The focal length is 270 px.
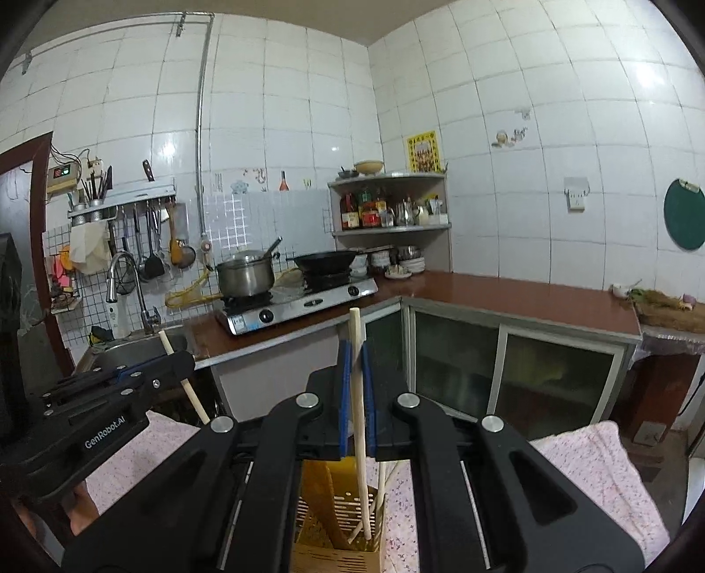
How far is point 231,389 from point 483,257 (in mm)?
1480

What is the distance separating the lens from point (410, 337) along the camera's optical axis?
132.8 centimetres

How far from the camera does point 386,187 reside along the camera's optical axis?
173.4 centimetres

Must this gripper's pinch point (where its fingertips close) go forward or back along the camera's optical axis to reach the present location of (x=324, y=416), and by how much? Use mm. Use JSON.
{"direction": "back", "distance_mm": 57}

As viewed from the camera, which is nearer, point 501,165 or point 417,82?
point 501,165

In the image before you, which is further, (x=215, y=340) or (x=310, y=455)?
(x=215, y=340)

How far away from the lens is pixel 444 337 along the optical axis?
1.21m

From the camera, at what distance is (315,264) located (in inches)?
50.00

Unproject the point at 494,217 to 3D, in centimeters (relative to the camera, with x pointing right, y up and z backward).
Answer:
(82.0, 36.5, -138.7)

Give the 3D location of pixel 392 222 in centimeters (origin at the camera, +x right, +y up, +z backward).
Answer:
(24.4, 35.3, -161.1)

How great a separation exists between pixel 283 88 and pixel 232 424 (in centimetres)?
186.6

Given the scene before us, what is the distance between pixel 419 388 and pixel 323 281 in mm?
782

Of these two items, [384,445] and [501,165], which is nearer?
[384,445]

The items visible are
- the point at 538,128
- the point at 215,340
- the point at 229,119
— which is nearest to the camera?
the point at 215,340

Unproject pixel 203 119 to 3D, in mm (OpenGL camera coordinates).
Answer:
(-799, 867, -1116)

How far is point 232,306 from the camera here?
3.293ft

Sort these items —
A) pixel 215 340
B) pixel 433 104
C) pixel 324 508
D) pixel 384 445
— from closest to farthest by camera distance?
pixel 384 445
pixel 324 508
pixel 215 340
pixel 433 104

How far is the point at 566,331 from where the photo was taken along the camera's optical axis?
704 mm

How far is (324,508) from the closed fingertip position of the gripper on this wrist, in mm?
200

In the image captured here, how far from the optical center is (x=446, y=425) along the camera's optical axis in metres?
0.06

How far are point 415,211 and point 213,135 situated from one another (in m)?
1.25

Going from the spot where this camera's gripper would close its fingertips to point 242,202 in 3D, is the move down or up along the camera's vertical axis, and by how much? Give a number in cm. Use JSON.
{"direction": "up", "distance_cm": 46.1}

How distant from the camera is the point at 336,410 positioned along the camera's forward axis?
73 mm

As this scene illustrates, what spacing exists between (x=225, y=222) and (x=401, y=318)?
1027 millimetres

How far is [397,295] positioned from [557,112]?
133.2cm

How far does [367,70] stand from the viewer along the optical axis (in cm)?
176.5

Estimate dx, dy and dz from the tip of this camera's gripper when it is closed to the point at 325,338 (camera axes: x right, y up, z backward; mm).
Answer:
(-113, -211, -1021)
